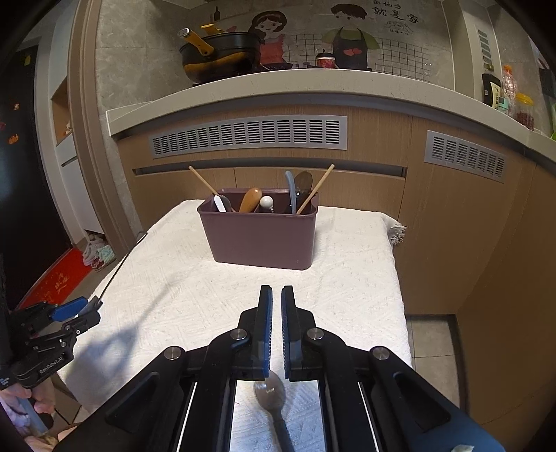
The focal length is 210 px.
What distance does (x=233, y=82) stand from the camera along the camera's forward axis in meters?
0.389

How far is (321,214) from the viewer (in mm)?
495

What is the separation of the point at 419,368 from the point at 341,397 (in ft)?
2.824

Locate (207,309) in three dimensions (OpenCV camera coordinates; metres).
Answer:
(-0.102, 0.107, 0.289)

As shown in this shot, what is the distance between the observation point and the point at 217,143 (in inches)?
20.15

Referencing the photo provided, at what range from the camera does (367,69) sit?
0.684m

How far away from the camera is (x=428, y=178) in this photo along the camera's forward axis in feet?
1.339

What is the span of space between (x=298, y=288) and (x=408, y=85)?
45.2 cm

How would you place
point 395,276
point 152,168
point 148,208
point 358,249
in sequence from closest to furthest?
point 395,276, point 358,249, point 152,168, point 148,208

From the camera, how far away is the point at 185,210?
0.558 meters

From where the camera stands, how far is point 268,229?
31.3 cm

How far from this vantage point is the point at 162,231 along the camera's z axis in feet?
1.548

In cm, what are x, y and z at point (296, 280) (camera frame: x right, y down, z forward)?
(3.1, 6.9, 33.0)

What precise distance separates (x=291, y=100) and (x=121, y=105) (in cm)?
68.1

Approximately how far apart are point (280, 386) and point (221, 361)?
0.576 feet

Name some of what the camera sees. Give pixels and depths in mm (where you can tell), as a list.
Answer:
- tiled floor (431,348): 610 mm
- dark-handled spoon (273,396): 181 mm
- white cloth (348,285): 311 mm
- curved wooden counter (434,209): 440 mm
- red mat (59,275)
- box (261,236): 324 mm

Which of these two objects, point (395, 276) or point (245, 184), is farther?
point (245, 184)

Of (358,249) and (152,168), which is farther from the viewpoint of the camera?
(152,168)
